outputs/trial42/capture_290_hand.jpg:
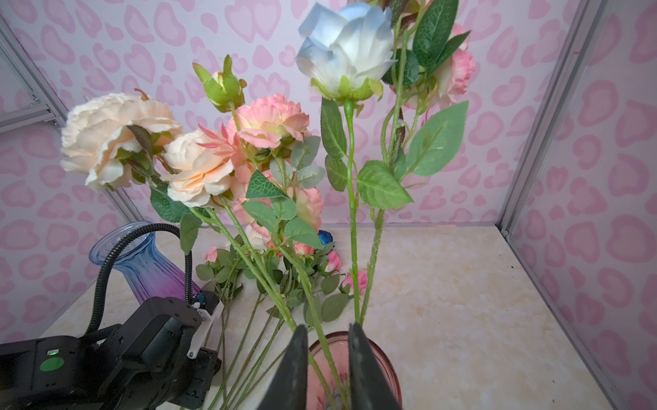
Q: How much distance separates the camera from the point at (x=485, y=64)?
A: I'd say 460mm.
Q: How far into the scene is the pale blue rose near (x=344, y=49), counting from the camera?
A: Close to 150mm.
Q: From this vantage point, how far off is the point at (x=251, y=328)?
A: Looks like 487mm.
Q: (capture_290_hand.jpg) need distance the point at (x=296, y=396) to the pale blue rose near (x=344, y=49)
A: Close to 170mm.
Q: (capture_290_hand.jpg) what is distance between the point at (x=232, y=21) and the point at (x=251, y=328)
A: Close to 609mm.
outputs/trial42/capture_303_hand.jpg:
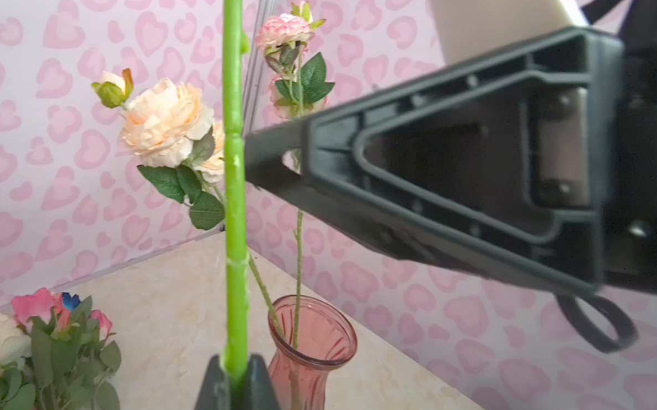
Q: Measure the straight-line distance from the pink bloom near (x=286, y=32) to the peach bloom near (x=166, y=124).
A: Roughly 253mm in a straight line.
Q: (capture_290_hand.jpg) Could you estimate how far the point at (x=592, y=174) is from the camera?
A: Around 417mm.
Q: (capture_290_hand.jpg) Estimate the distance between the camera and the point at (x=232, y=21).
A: It's roughly 481mm from the lens.
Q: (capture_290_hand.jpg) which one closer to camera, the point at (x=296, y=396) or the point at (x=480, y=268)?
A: The point at (x=296, y=396) is in front.
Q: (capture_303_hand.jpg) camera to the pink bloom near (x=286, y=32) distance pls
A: Somewhere near 442mm.
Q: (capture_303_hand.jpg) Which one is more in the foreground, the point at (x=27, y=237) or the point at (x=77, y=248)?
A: The point at (x=27, y=237) is the nearer one.
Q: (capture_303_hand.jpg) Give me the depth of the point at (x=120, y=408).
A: Roughly 485mm.
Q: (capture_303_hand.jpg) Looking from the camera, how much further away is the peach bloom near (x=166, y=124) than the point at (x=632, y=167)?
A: About 120mm.
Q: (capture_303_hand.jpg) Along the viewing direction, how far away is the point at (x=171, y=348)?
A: 603mm, roughly.
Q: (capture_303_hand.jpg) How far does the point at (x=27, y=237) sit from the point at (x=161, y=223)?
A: The distance is about 300mm.
